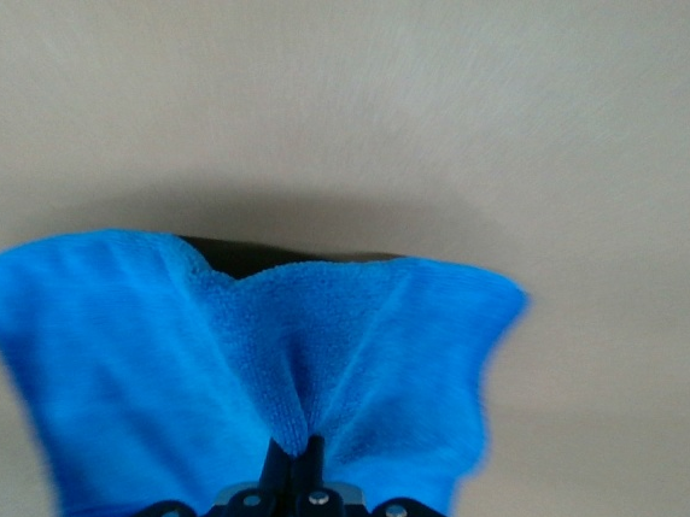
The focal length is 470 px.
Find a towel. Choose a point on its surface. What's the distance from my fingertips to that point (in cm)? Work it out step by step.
Where the fingertips would meet: at (296, 460), depth ≈ 16.4 cm
Towel: at (157, 366), depth ≈ 19.4 cm
Ahead = object depth − fingertip depth = 19.4 − 16.4 = 3.0 cm
Right of the fingertips ≈ -6.0 cm
Down from the fingertips ≈ -2.8 cm
Total distance = √(ahead² + right² + down²) = √(3.0² + (-6.0)² + (-2.8)²) = 7.3 cm
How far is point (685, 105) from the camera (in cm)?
16.9
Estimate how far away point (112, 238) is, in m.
0.175
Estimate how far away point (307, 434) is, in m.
0.147
